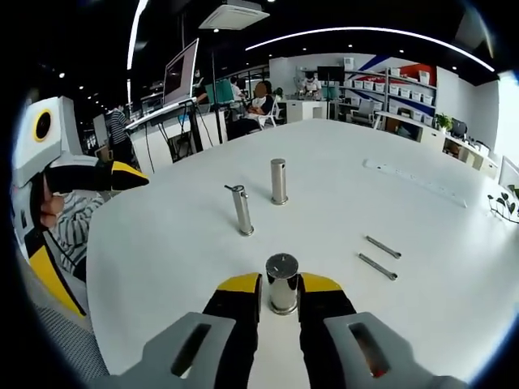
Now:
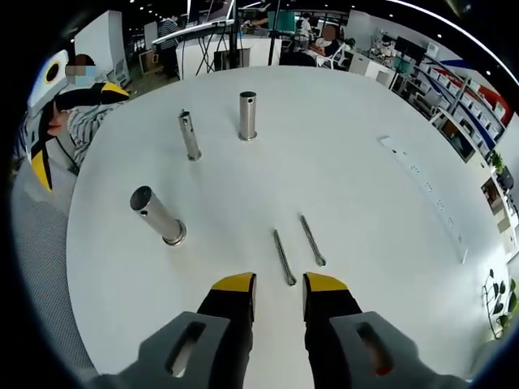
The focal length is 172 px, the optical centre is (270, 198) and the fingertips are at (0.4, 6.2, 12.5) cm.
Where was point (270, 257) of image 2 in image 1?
[367, 271]
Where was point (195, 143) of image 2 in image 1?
[248, 217]
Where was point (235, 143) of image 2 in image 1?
[274, 208]
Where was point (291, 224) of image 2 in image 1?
[364, 244]
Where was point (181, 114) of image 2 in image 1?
[233, 188]
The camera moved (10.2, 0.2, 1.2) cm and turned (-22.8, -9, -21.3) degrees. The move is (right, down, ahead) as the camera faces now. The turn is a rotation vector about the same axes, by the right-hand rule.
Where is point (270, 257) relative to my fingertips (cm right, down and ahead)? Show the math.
In image 1: (367, 271)
Lens distortion: too large to triangulate
Depth ≈ 14.4 cm
Right of the camera ≈ 0.0 cm
Down from the camera ≈ 5.1 cm
From the fingertips = (right, down, depth) - fingertips = (0.0, 5.1, 14.4) - (0.4, 6.2, 12.5) = (-0.4, -1.1, 1.9) cm
Between the fingers? no
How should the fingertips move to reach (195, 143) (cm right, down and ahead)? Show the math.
In image 1: (248, 217)
Lens distortion: too large to triangulate
Depth ≈ 17.9 cm
Right of the camera ≈ -8.7 cm
Down from the camera ≈ -6.4 cm
From the fingertips = (right, down, depth) - fingertips = (-8.7, -6.4, 17.9) - (0.4, 6.2, 12.5) = (-9.1, -12.6, 5.4) cm
Between the fingers? no
